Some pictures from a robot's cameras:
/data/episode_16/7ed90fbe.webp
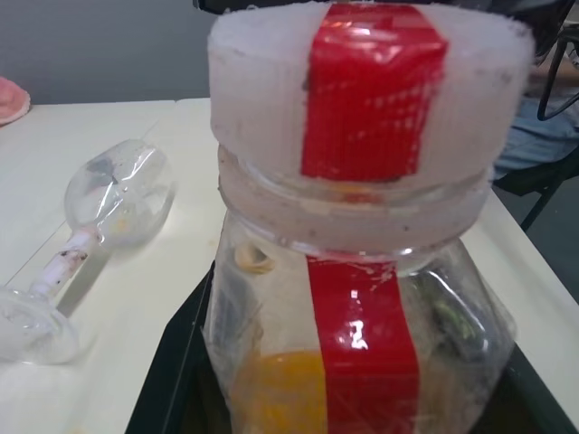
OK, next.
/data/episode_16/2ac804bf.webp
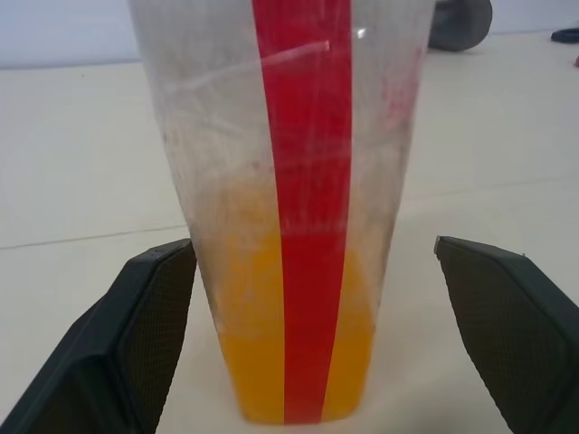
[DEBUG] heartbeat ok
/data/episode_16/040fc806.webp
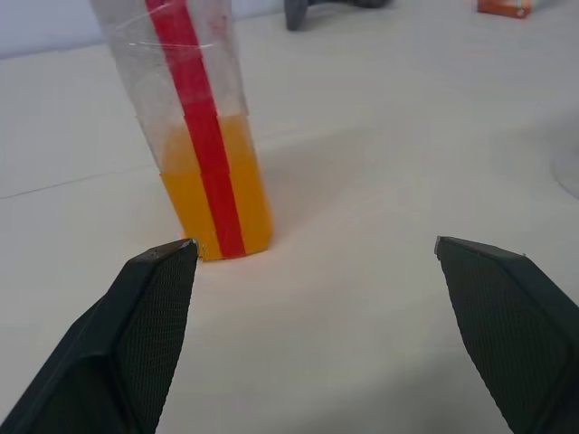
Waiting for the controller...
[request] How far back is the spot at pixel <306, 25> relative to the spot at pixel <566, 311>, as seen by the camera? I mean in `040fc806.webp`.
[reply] The difference in camera distance, the spot at pixel <306, 25> minus the spot at pixel <566, 311>, is 0.437 meters.
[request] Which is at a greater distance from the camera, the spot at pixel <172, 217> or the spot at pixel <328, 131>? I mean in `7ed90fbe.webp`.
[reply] When the spot at pixel <172, 217> and the spot at pixel <328, 131> are compared by camera distance, the farther is the spot at pixel <172, 217>.
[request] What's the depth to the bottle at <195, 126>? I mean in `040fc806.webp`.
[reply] The bottle at <195, 126> has a depth from the camera of 0.152 meters.
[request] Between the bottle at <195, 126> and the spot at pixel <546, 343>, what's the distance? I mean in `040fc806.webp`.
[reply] The straight-line distance between the bottle at <195, 126> and the spot at pixel <546, 343> is 0.137 meters.
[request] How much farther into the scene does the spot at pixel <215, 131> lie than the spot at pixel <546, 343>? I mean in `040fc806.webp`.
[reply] The spot at pixel <215, 131> sits deeper in the scene than the spot at pixel <546, 343>, by 0.094 meters.
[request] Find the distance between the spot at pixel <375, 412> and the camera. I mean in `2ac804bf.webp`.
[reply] From the lens, the spot at pixel <375, 412> is about 0.110 meters away.
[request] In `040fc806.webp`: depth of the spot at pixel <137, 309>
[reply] The scene depth at the spot at pixel <137, 309> is 0.064 meters.
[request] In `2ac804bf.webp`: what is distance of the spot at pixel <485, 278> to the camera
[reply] Measured from the camera, the spot at pixel <485, 278> is 0.079 meters away.
